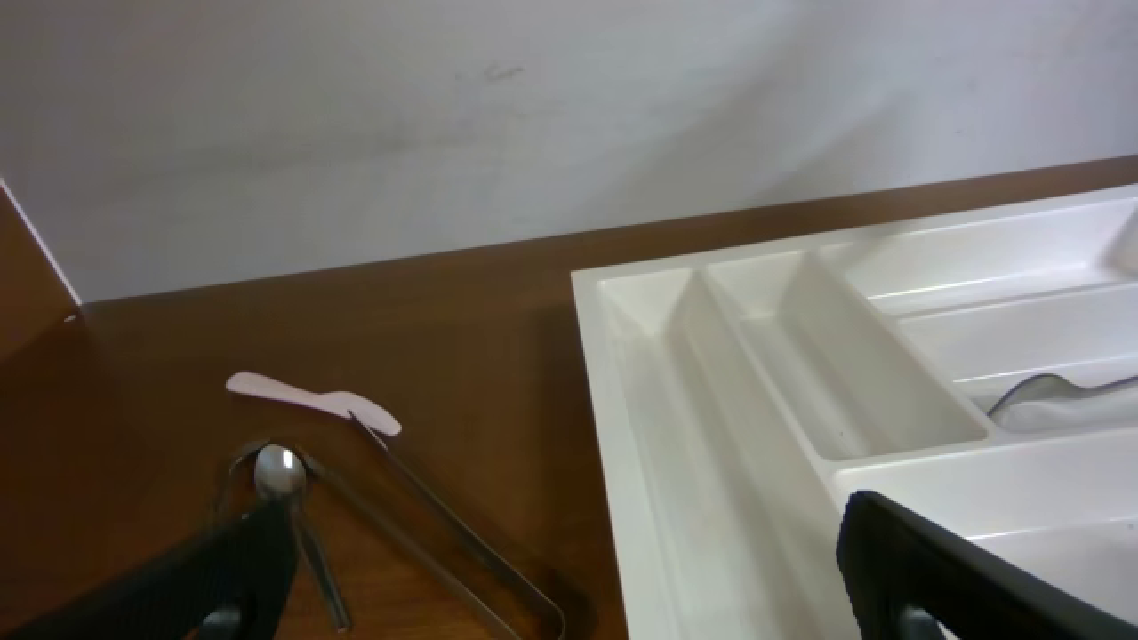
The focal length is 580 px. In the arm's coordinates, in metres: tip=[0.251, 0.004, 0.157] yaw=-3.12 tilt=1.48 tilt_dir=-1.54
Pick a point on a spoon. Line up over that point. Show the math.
Spoon: at (278, 470)
Where the gripper would land: below the picture
Error right in the picture: about -0.195 m
Error up in the picture: about 0.183 m
Picture right, in the arm's axes = (cos(yaw), sin(yaw)) = (cos(-3.12), sin(-3.12)) = (-1.000, -0.022)
Picture up, in the arm's axes = (-sin(yaw), cos(yaw)) = (0.022, -1.000)
Move = error right * picture right + error up * picture up = -0.195 * (-1.000, -0.022) + 0.183 * (0.022, -1.000) = (0.199, -0.179) m
Goal = tip + move = (0.251, 0.004) + (0.199, -0.179) = (0.450, -0.175) m
Distance to move = sqrt(0.199^2 + (-0.179)^2) = 0.268 m
Lined up already (within 0.02 m)? 0.268 >= 0.02, so no
